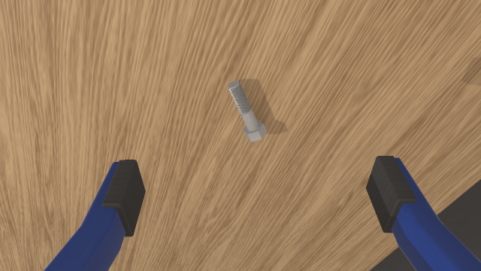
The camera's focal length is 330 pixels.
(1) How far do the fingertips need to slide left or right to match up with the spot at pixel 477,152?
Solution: 20.0cm to the right
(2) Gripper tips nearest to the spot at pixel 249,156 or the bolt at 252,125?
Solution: the bolt at 252,125
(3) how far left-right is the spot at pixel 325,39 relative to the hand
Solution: 5.4cm to the right
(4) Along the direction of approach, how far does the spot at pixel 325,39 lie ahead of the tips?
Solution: about 12.4cm
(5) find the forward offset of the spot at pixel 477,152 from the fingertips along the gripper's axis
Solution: about 11.6cm
